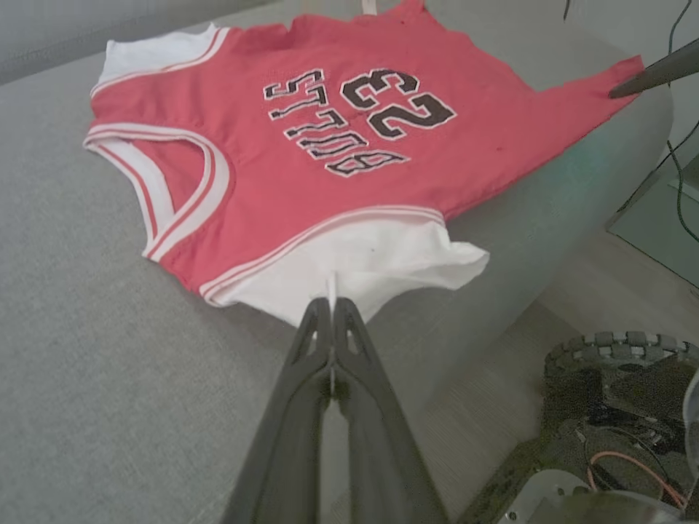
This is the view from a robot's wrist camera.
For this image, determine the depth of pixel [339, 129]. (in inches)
around 12.7 in
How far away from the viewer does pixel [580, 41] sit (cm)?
around 53.1 cm
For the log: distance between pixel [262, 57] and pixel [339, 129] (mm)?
around 134 mm
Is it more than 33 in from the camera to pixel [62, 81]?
no
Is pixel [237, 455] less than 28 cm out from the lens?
yes
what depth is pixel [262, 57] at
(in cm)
around 37.1 cm
